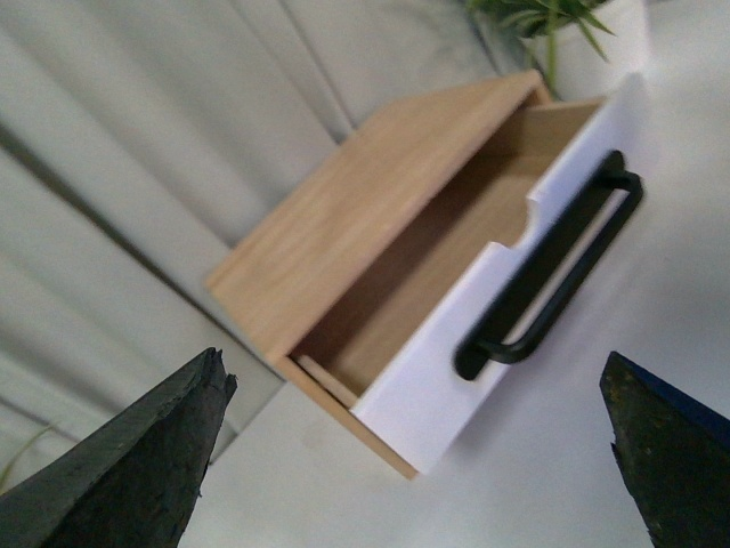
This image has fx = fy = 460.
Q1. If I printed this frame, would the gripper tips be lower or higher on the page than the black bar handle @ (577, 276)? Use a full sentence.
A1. The gripper tips are lower in the frame.

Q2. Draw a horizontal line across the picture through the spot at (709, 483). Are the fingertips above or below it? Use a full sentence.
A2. The fingertips appear above the spot at (709, 483) in the picture.

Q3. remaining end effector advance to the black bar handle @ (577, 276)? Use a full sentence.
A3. In the pointing direction, the distance still to close between the jaws and the black bar handle @ (577, 276) is 16.8 cm.

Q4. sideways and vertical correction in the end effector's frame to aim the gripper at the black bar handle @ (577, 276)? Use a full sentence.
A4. Aligning the claw with the black bar handle @ (577, 276) in the end effector's frame takes 12.3 cm to the right and 7.3 cm down.

